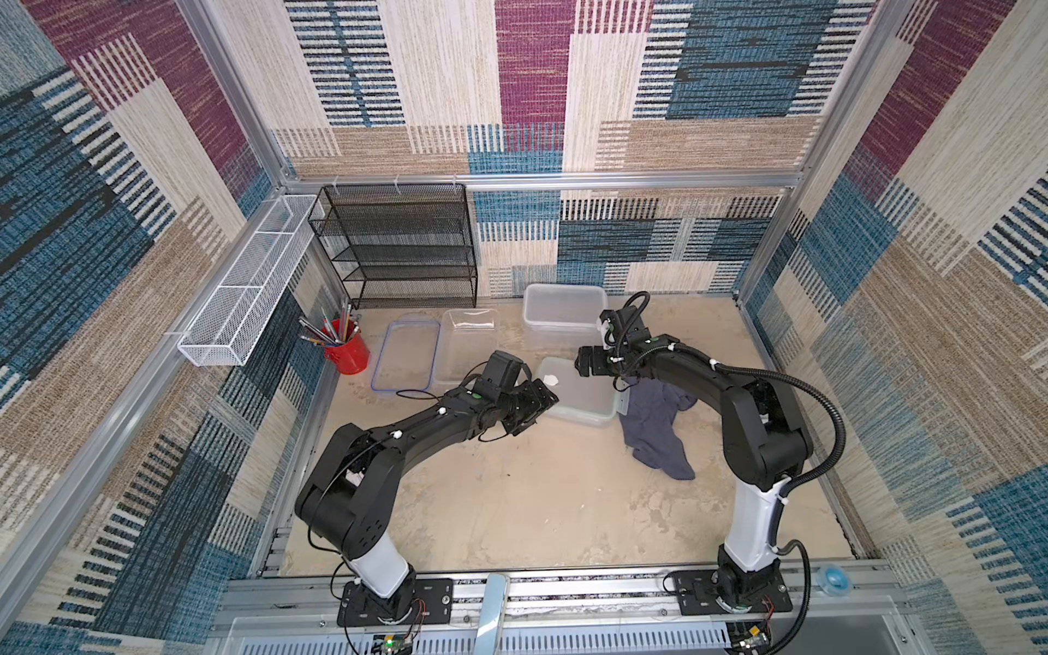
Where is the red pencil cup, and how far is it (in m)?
(350, 351), 1.021 m
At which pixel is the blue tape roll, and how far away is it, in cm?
(834, 581), 76.4 cm
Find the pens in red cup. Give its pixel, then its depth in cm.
(328, 335), 102.2 cm
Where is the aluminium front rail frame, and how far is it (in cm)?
(567, 613), 74.0 cm
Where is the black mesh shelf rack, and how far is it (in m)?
(391, 245), 1.111 m
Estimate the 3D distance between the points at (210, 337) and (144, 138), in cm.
30.7
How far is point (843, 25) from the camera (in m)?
0.75
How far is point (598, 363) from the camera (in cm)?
88.7
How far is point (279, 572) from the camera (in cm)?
78.7
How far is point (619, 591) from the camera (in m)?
0.77
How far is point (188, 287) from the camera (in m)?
0.69
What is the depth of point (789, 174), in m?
0.96
